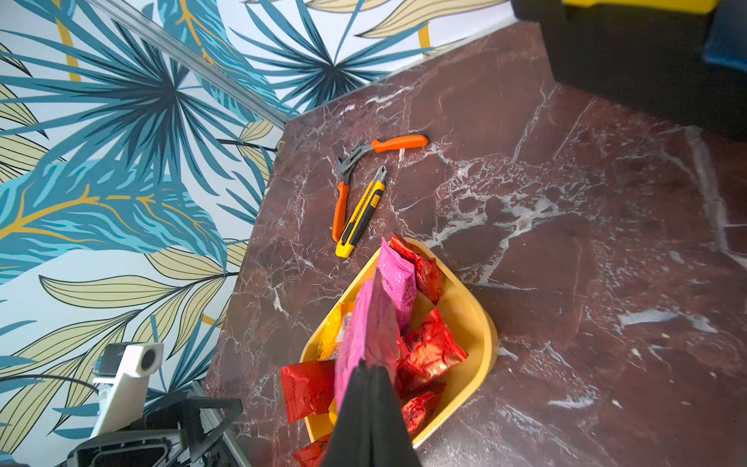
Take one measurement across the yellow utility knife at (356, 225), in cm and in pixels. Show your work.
Physical span: about 15.3 cm
Edges: (340, 257), (386, 170)
Span in pixels = sqrt((386 - 340)^2 + (257 - 170)^2) = 98 px
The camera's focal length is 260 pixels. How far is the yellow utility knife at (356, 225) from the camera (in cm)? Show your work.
Depth = focal length * physical span / span in pixels = 260 * 15.3 / 98 = 40.6 cm
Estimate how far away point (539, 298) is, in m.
0.256
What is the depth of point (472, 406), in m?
0.268
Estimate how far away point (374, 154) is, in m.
0.481
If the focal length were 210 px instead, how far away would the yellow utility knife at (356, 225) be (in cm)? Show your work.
Depth = focal length * physical span / span in pixels = 210 * 15.3 / 98 = 32.8 cm
